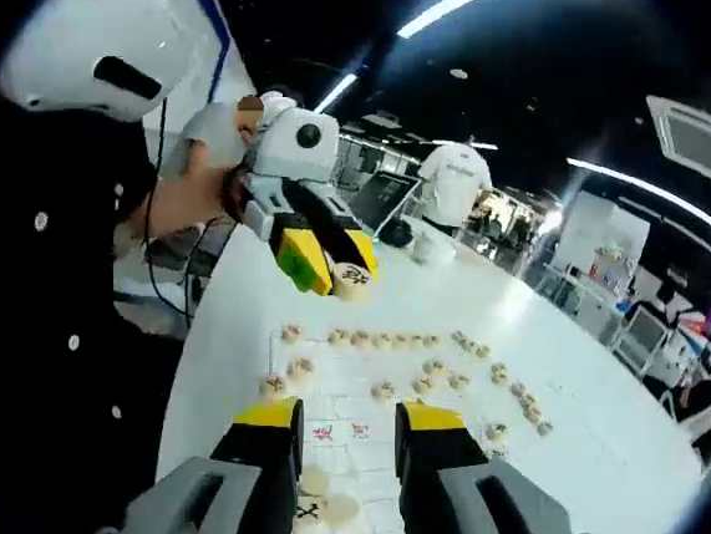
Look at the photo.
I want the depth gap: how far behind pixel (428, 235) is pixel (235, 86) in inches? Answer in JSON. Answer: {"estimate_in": 86.6}
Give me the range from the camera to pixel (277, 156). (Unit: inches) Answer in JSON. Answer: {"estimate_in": 7.9}
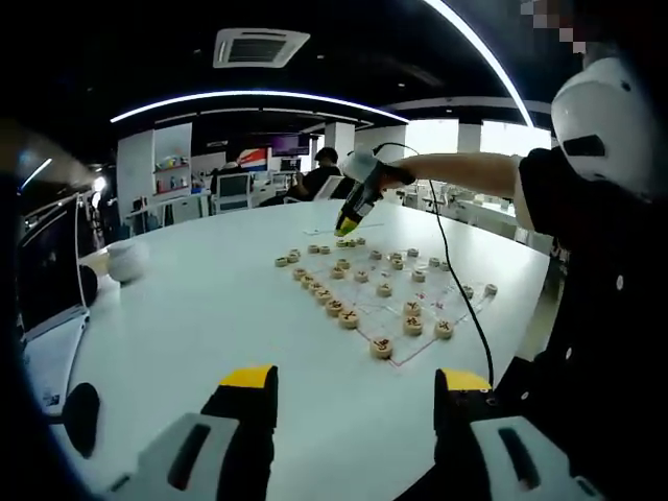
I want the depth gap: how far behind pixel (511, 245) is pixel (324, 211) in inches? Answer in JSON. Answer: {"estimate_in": 10.8}
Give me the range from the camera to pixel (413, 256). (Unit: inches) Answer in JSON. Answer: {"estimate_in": 20.0}
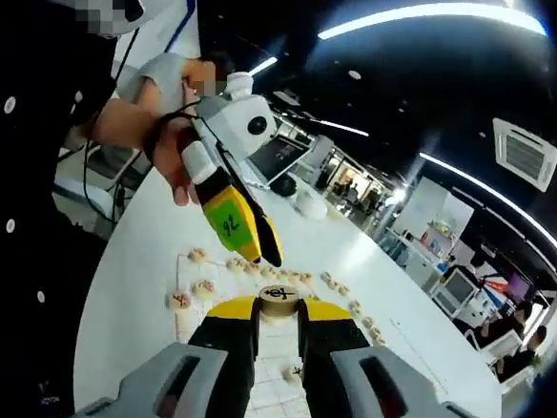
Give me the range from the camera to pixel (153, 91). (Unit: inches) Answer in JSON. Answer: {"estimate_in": 24.7}
